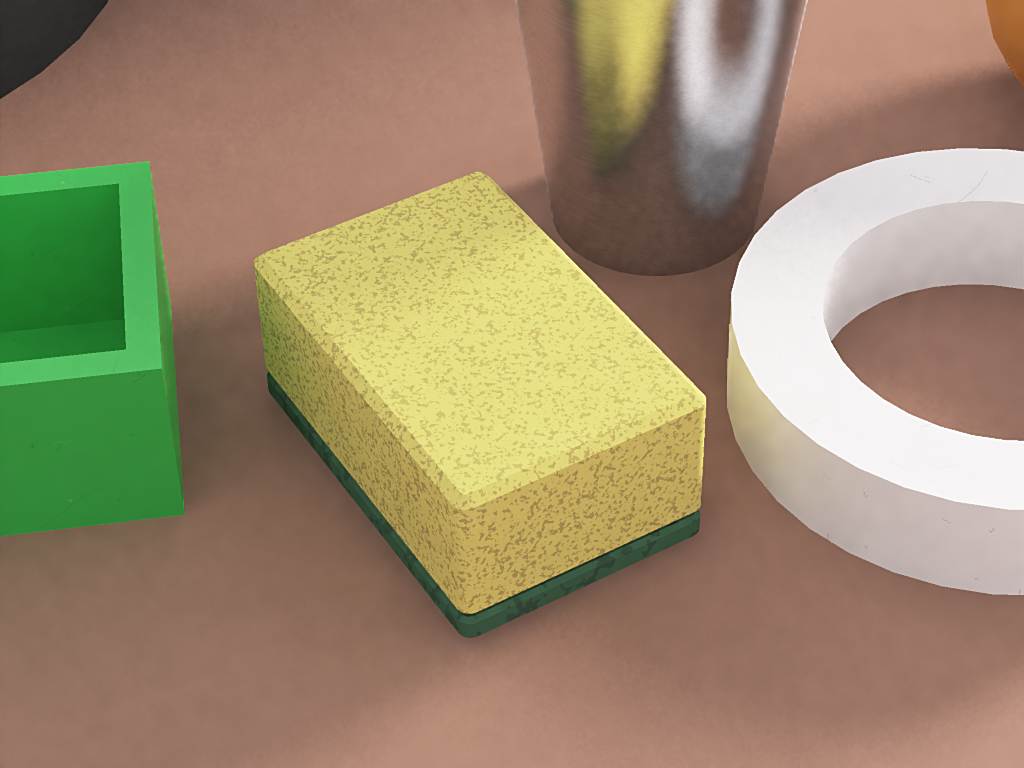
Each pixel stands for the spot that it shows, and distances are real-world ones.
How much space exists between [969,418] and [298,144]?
180mm

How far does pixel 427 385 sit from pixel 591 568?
4.9 cm

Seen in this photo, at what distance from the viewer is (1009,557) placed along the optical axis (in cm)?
46.8

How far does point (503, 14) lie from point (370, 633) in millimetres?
215

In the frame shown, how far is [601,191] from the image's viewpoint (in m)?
0.53

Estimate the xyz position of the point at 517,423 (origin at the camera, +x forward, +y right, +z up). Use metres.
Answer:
(0.457, 0.001, -0.008)

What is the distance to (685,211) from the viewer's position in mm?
533

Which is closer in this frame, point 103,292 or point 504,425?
point 504,425

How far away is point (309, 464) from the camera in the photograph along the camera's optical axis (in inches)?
19.89

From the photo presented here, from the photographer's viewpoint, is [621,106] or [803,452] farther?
[621,106]

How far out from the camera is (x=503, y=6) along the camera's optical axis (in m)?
0.63

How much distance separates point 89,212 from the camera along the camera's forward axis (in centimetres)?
51.5

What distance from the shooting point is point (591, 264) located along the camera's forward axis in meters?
0.55

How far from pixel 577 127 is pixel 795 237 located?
0.05 metres

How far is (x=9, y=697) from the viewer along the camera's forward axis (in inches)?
18.10

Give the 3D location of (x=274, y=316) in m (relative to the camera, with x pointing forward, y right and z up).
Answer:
(0.497, -0.049, 0.014)

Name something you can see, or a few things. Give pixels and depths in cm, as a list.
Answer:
- sponge (481, 400): 46.2 cm
